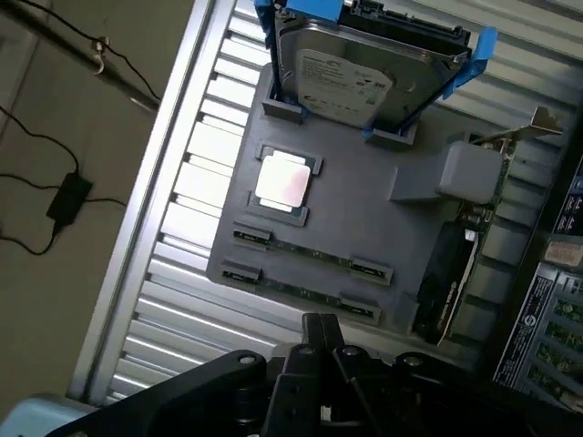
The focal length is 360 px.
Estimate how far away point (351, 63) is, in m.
0.200
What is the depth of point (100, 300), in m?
0.338
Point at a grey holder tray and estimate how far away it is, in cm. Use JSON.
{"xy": [364, 228], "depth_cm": 32.4}
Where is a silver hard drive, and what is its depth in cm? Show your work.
Pixel: (351, 77)
Endpoints: (279, 62), (442, 89)
Span in pixels = √((442 − 279)² + (89 − 62)²) = 165 px
Real span ≈ 10.0 cm
Distance = focal length × real span / span in pixels = 360 × 10.0 / 165 = 21.8 cm
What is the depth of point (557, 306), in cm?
30.0
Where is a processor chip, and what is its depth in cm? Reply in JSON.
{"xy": [284, 180], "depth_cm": 31.0}
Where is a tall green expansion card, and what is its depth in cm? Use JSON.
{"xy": [460, 264], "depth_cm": 25.4}
